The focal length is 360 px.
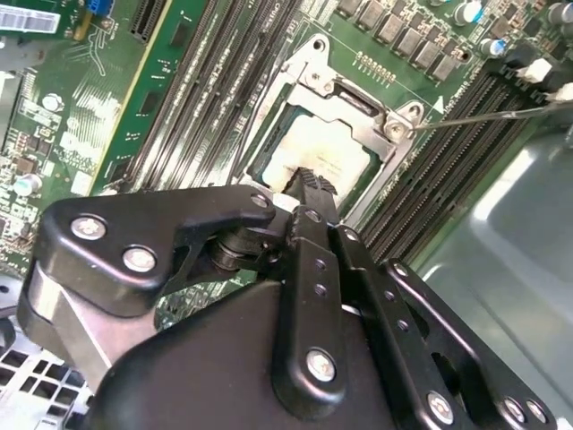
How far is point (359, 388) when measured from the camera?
69 mm

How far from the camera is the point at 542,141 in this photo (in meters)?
0.18

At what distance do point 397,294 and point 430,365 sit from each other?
0.081ft

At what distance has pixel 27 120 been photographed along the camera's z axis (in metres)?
0.17

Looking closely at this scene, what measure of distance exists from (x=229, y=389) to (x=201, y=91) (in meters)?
0.14

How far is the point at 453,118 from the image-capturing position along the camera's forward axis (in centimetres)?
17.3

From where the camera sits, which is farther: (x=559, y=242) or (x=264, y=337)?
(x=559, y=242)

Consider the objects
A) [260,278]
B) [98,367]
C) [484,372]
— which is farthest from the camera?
[260,278]

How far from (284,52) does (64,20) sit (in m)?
0.09

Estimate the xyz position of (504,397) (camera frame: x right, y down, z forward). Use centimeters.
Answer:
(5.1, 4.3, 8.1)

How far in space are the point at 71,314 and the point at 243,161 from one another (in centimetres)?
12.2

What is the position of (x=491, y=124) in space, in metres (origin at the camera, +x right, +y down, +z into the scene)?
(0.103, -0.044, 0.175)

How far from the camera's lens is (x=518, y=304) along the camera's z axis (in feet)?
0.49

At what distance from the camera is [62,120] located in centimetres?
16.6

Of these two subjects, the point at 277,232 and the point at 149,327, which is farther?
the point at 277,232

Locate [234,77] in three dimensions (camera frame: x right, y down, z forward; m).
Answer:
(-0.023, -0.062, 0.161)

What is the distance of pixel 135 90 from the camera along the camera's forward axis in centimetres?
13.3

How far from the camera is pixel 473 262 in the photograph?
7.18 inches

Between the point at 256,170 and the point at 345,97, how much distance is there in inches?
2.14

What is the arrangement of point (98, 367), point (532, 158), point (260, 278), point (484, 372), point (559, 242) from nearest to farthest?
1. point (98, 367)
2. point (484, 372)
3. point (260, 278)
4. point (559, 242)
5. point (532, 158)

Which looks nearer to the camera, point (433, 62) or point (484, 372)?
point (484, 372)

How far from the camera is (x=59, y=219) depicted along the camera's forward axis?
6.6 cm

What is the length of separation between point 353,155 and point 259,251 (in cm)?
8.5
